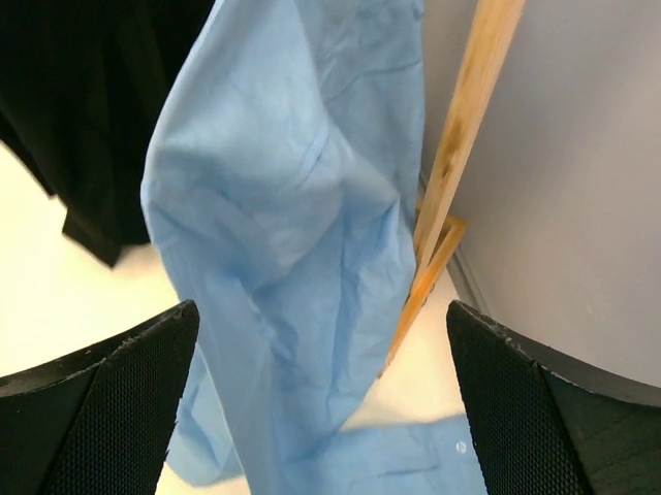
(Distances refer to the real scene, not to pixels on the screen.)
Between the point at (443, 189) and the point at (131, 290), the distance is 44.1 cm.
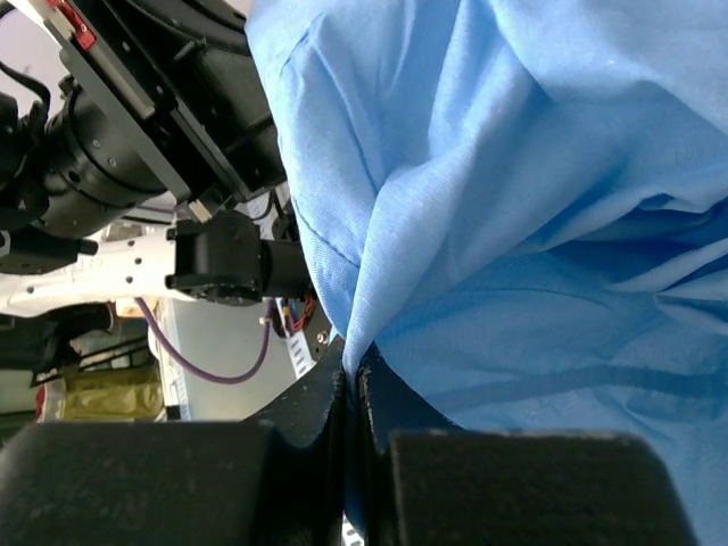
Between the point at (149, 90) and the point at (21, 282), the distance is 35.7 cm.
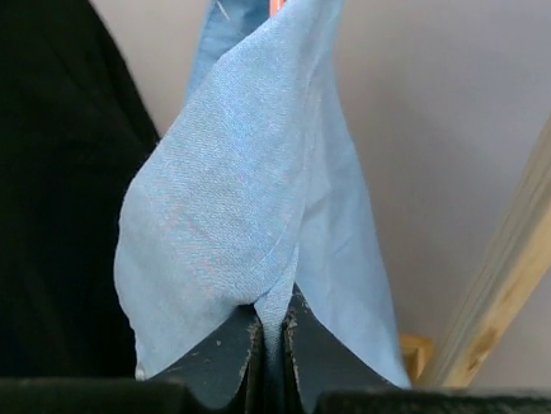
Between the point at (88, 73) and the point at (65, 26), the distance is 4.0 cm.
